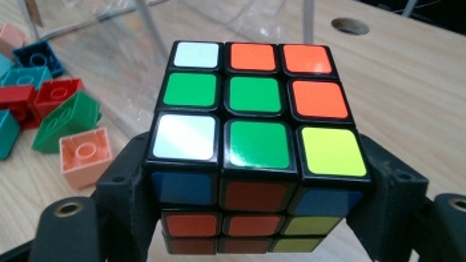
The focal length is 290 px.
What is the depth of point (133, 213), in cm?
6.6
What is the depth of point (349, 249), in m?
0.177
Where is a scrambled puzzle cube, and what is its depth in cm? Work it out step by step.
Pixel: (256, 164)
Edges: (148, 147), (361, 147)
Span in the image = 361 − 148 = 213 px
Physical span ≈ 5.3 cm
Depth = focal length × physical span / span in the image = 290 × 5.3 / 213 = 7.2 cm
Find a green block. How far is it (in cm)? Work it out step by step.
Pixel: (73, 119)
Edges: (35, 149), (96, 102)
Span in the image = √((96 − 35)² + (149 − 102)²) = 77 px
Physical span ≈ 5.5 cm
Depth = focal length × physical span / span in the image = 290 × 5.5 / 77 = 20.7 cm
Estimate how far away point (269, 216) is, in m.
0.080
